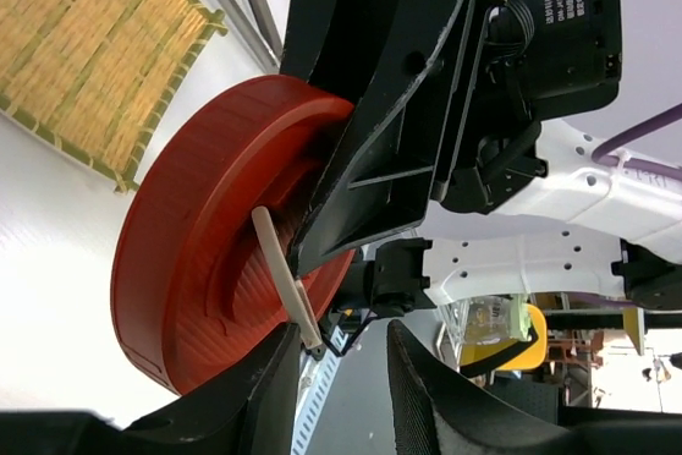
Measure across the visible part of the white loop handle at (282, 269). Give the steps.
True size ≈ 4.9 cm
Endpoints: (258, 207), (314, 348)
Apparent size = sqrt((314 - 258)^2 + (348 - 207)^2) = 152 px
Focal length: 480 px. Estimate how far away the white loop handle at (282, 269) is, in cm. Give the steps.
Depth = focal length * true size / apparent size = 480 * 4.9 / 152 = 15.5 cm
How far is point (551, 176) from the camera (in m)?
0.318
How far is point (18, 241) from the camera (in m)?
0.303
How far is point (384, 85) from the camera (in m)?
0.159
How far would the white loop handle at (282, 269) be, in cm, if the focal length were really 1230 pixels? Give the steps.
Depth = focal length * true size / apparent size = 1230 * 4.9 / 152 = 39.7 cm
